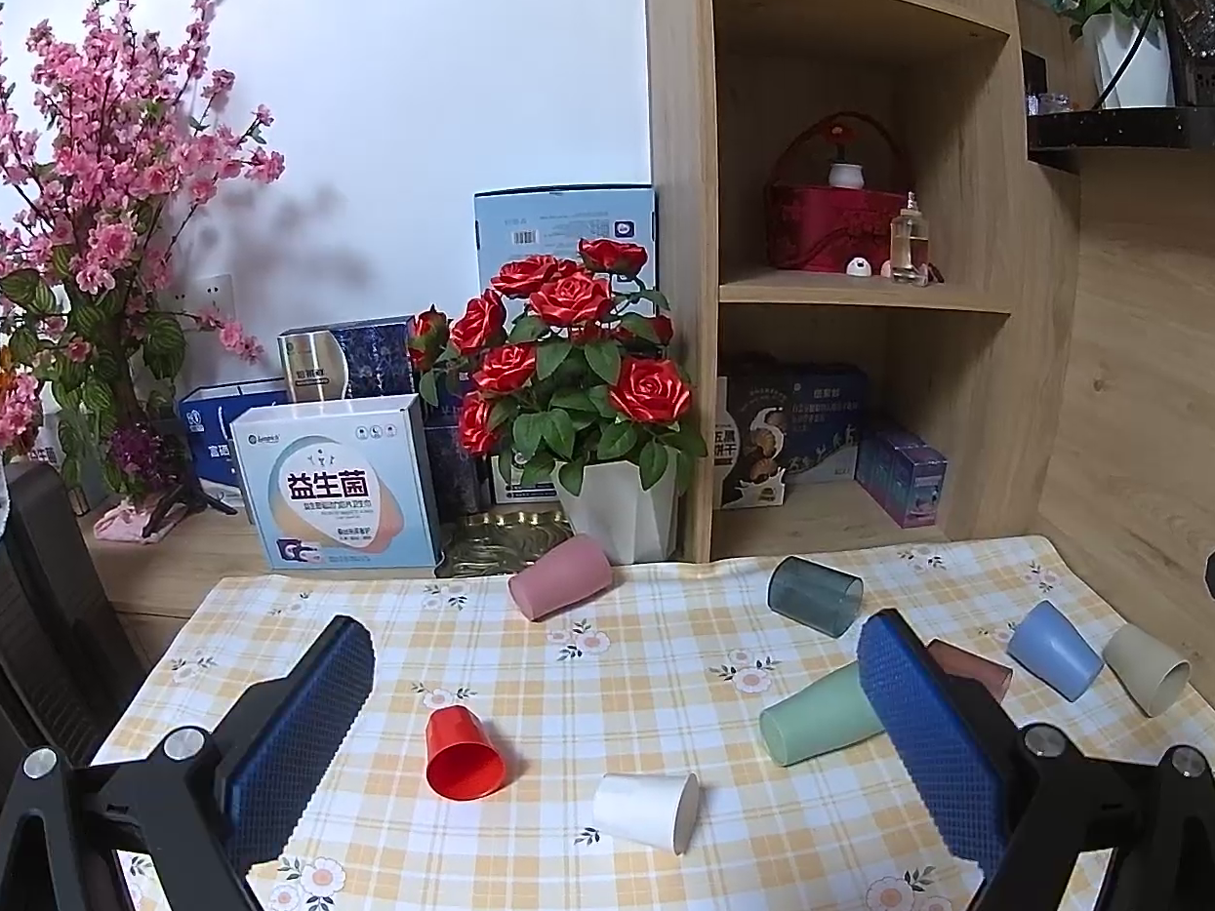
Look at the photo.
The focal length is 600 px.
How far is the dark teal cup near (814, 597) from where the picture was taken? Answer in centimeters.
approx. 61.0 centimeters
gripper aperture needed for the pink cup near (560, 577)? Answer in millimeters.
approx. 67 millimeters
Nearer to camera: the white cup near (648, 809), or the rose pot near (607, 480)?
the white cup
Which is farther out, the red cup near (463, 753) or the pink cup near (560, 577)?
the pink cup
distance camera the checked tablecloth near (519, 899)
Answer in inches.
approx. 13.3 inches
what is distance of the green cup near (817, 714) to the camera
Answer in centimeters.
approx. 43.9 centimeters
